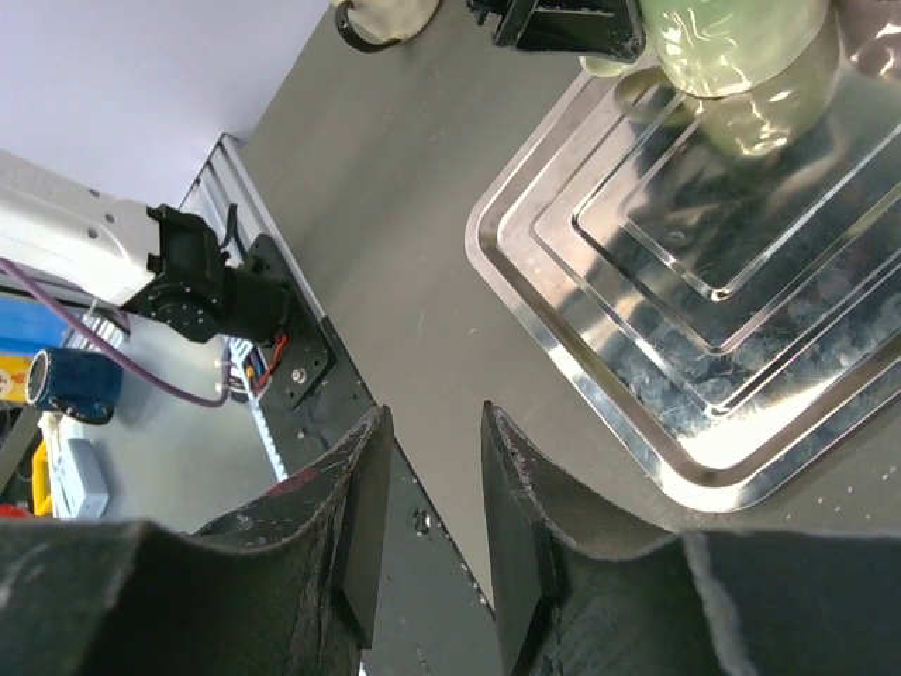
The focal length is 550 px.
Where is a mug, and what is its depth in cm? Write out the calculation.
Position in the image: (76, 383)
Endpoints: (65, 412), (84, 350)
Size in the image = sqrt((84 - 65)^2 + (412 - 350)^2) = 65 px
True size: about 8.2 cm
Distance from the camera = focal length * true size / size in the image = 550 * 8.2 / 65 = 69.4 cm
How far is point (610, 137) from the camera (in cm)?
35.2
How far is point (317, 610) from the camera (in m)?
0.060
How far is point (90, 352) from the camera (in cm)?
73.1
